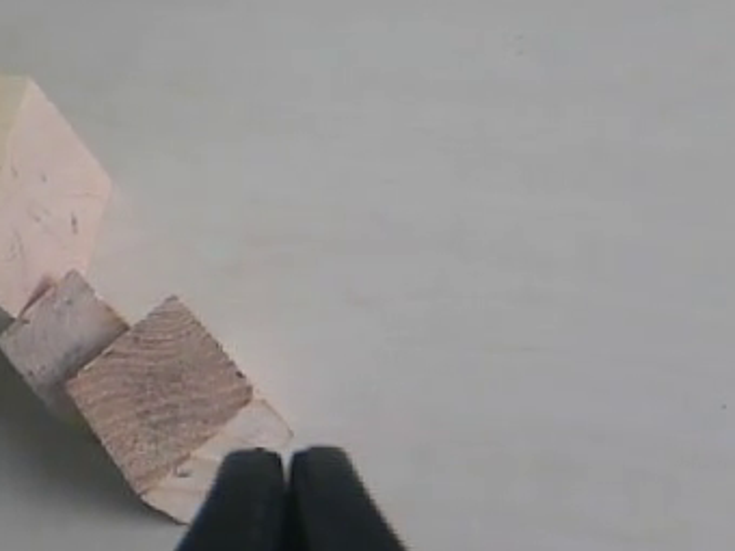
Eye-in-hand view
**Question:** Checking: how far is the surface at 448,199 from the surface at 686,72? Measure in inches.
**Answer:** Roughly 4.0 inches.

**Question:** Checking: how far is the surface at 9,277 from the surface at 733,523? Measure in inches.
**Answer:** Roughly 9.8 inches.

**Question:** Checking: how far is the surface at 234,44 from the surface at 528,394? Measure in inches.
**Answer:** Roughly 7.8 inches.

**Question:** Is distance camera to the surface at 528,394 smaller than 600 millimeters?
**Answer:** yes

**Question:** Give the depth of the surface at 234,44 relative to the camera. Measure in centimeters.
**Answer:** Its depth is about 45.6 centimeters.

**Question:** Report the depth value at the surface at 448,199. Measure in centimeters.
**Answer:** Roughly 40.8 centimeters from the viewpoint.

